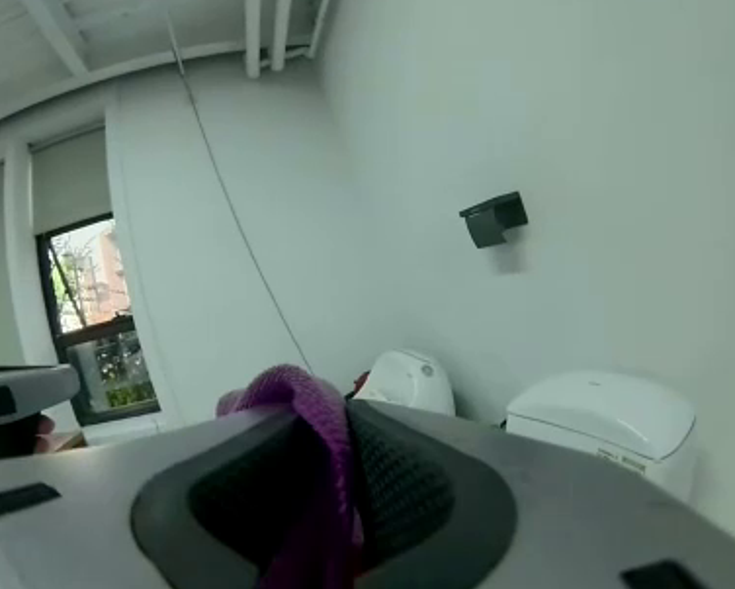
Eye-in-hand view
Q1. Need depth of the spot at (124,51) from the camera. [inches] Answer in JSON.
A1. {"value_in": 46.3}

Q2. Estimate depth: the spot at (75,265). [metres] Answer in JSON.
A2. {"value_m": 1.539}

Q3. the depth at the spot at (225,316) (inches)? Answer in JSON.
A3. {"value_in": 64.7}

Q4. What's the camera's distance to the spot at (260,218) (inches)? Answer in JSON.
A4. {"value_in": 67.0}

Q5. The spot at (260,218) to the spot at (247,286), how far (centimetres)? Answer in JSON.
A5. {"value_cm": 43.2}

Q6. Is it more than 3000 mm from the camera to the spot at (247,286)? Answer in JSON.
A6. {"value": false}

